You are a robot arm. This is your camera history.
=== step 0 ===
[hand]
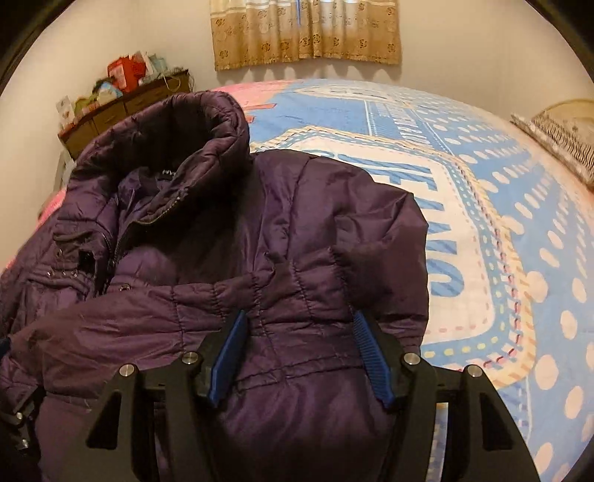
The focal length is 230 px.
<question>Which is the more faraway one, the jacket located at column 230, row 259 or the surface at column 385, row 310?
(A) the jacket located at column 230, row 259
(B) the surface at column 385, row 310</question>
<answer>A</answer>
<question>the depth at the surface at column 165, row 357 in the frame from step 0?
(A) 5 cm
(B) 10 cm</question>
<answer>B</answer>
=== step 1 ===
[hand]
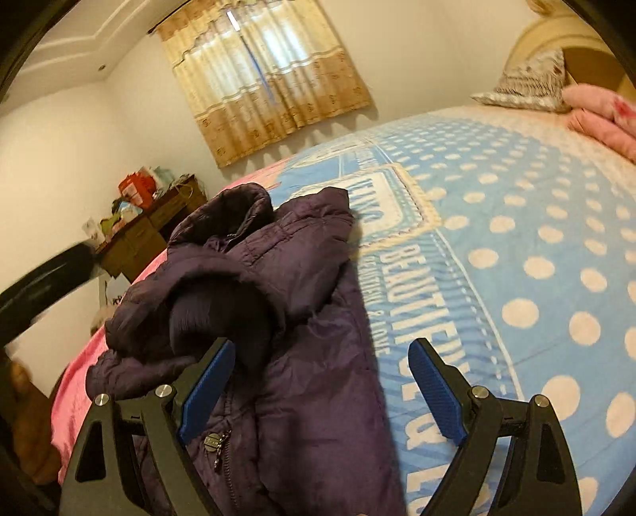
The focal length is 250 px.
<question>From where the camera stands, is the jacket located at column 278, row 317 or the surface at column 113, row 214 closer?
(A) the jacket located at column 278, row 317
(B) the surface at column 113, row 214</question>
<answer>A</answer>
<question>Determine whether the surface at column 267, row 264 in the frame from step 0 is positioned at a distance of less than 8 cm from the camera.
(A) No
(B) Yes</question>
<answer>A</answer>
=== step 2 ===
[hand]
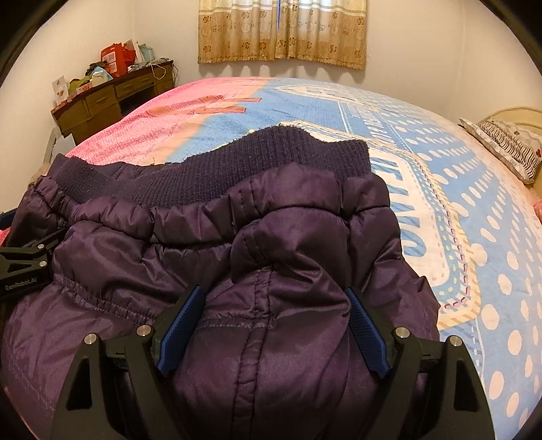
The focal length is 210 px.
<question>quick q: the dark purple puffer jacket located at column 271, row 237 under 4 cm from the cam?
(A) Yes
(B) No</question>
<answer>B</answer>
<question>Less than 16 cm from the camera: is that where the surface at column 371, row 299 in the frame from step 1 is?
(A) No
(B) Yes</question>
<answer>A</answer>
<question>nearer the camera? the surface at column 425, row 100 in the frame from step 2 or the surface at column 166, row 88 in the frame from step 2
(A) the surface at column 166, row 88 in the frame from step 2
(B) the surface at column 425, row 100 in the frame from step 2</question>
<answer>B</answer>
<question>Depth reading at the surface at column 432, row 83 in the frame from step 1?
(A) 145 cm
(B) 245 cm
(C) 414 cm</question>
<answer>A</answer>
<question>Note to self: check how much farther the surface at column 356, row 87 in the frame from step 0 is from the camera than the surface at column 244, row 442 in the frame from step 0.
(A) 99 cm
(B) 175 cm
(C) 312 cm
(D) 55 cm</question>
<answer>D</answer>
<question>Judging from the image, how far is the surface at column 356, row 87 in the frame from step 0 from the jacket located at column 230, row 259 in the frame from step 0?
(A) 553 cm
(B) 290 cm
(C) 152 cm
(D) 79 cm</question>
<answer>D</answer>
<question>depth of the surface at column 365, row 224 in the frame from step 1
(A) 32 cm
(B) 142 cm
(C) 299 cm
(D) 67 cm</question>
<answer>A</answer>
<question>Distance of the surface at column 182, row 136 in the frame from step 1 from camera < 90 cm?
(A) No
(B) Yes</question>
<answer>A</answer>
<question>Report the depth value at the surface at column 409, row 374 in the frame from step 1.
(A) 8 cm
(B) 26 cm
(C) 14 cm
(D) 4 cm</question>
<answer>C</answer>
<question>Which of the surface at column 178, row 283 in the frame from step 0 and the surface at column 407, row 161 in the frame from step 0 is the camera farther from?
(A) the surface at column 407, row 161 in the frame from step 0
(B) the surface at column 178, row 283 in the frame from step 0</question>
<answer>A</answer>
